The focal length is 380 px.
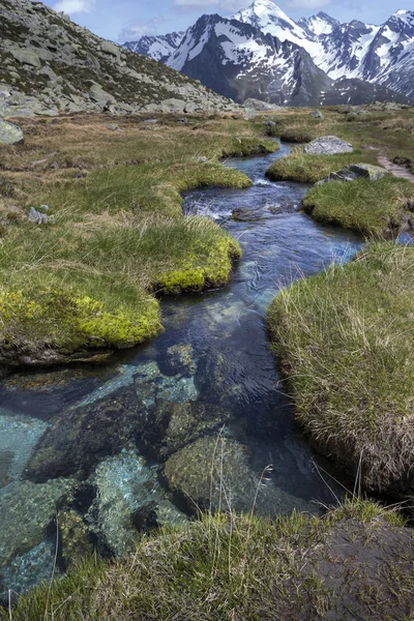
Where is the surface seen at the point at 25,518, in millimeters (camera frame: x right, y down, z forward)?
(-2593, 2963, 5488)

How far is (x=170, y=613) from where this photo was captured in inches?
144

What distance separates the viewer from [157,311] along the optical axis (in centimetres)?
1124

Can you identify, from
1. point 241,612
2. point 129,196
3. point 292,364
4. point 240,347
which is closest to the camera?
point 241,612

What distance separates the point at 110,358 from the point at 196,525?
210 inches

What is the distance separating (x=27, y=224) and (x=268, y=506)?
12527mm

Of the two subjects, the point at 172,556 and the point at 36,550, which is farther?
the point at 36,550

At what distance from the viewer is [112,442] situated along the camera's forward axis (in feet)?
22.4

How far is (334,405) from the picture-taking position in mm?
6652

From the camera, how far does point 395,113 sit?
3120 inches

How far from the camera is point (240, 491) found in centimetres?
592

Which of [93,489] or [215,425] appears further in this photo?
[215,425]

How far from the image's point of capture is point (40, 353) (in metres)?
8.98

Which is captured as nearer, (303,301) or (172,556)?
(172,556)

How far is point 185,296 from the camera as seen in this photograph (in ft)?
41.2

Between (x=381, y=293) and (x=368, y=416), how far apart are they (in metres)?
4.66

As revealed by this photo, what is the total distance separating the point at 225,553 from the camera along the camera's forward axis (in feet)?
13.8

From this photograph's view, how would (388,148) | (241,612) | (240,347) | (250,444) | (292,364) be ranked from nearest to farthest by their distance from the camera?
1. (241,612)
2. (250,444)
3. (292,364)
4. (240,347)
5. (388,148)

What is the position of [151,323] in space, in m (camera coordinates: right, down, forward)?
(-1.47, 0.34, 10.23)

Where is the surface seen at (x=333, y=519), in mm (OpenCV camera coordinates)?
(1665, 2738, 5047)

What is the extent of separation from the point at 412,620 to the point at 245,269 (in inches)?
460

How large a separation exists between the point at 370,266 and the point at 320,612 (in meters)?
9.93

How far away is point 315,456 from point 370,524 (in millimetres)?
1843
